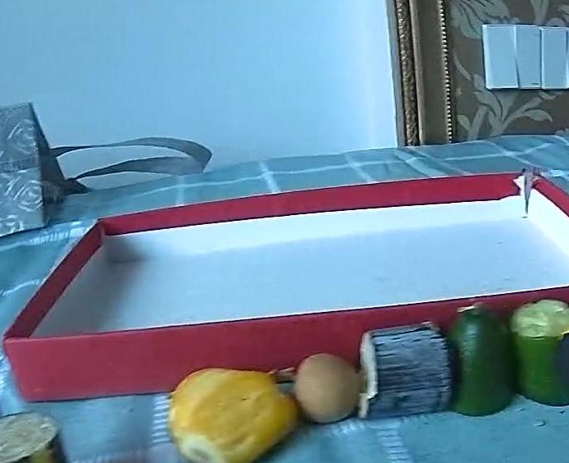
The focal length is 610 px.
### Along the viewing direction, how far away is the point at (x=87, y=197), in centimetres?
62.9 centimeters

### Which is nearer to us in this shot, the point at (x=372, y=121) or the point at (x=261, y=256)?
The point at (x=261, y=256)

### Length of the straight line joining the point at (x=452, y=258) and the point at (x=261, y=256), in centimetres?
12.3 centimeters

